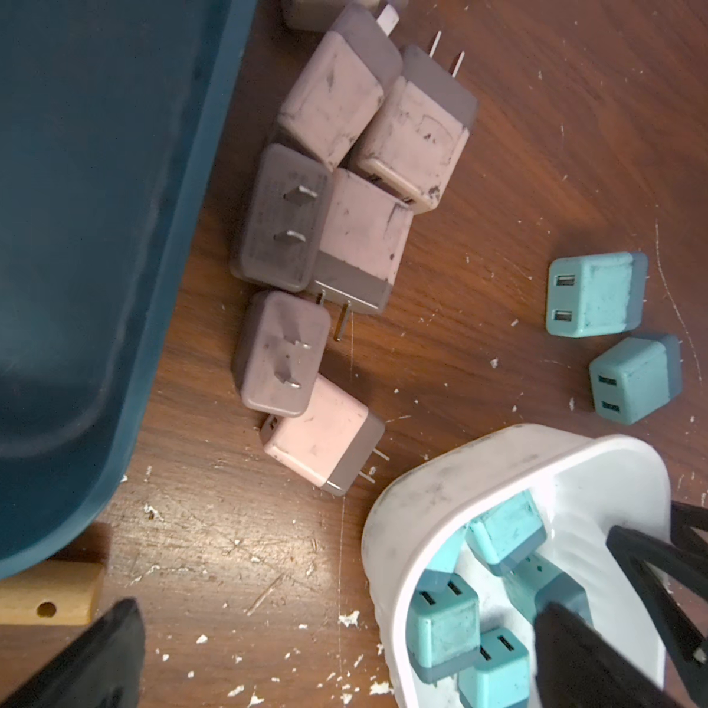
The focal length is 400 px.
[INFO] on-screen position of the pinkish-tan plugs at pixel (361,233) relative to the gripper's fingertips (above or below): Above.
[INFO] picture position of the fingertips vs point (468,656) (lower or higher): Higher.
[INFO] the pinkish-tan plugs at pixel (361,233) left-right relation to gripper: Right.
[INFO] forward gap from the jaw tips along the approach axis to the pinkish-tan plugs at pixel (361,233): 106 mm.
